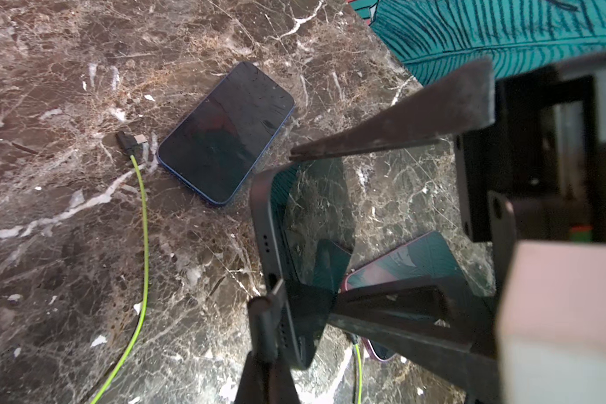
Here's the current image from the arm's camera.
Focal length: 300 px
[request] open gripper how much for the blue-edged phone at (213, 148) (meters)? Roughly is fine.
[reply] ~0.07 meters.
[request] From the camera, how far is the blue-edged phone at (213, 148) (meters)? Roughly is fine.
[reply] ~0.26 meters.
